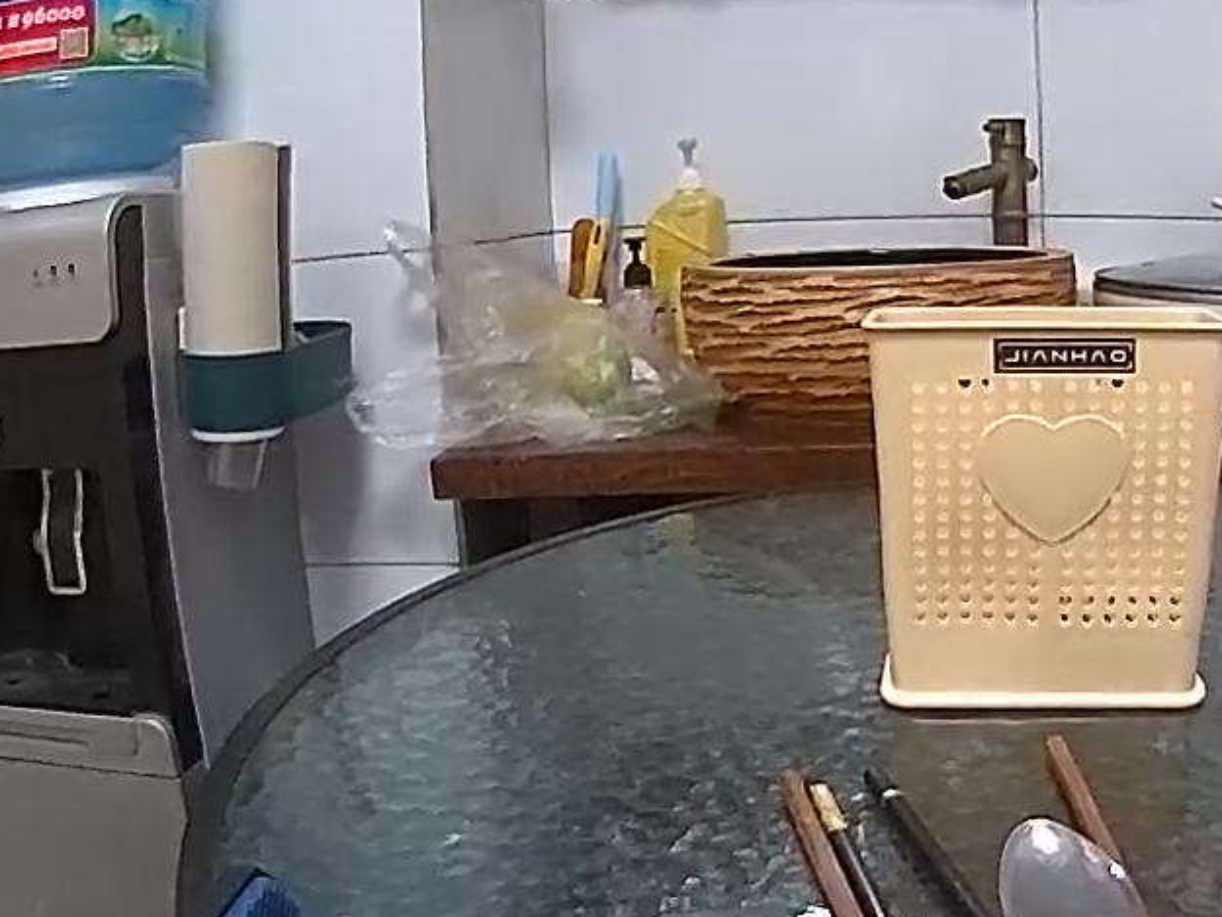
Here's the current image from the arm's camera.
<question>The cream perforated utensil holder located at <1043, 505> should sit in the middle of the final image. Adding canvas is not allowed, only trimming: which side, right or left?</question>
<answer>left</answer>
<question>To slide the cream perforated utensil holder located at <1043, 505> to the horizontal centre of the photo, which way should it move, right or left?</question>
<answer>left</answer>
